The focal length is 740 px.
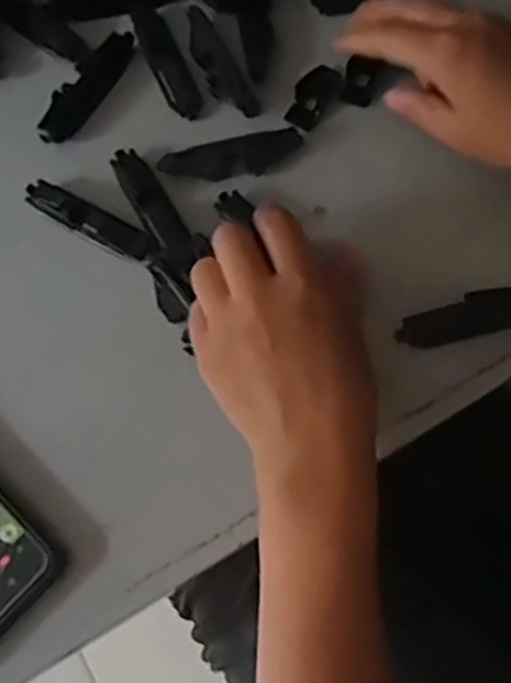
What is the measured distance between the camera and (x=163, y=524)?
428mm

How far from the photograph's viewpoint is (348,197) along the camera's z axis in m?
0.411

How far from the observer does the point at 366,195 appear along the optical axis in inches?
16.06

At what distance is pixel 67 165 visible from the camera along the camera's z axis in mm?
450

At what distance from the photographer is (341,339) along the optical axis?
338 mm

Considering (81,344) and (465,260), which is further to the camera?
(81,344)

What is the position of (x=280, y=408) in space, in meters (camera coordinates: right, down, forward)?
(0.013, 0.029, 0.328)

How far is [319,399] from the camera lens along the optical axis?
32.9 cm

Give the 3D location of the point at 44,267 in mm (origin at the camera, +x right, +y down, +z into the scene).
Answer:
(-124, -45, 465)

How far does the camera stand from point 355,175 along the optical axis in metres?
0.414

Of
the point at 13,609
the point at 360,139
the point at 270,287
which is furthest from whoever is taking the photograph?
the point at 360,139

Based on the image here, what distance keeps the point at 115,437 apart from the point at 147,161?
16.2 cm

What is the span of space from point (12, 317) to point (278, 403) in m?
0.195

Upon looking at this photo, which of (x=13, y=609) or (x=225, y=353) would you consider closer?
(x=225, y=353)

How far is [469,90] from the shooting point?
353mm

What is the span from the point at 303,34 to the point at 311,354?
0.738 ft

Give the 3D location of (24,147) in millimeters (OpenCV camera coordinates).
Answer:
(-134, -116, 458)

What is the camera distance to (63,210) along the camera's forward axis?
1.418 ft

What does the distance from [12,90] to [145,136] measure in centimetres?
9.2

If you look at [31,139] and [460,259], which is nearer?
[460,259]

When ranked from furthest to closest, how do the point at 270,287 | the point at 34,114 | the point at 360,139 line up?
the point at 34,114 → the point at 360,139 → the point at 270,287
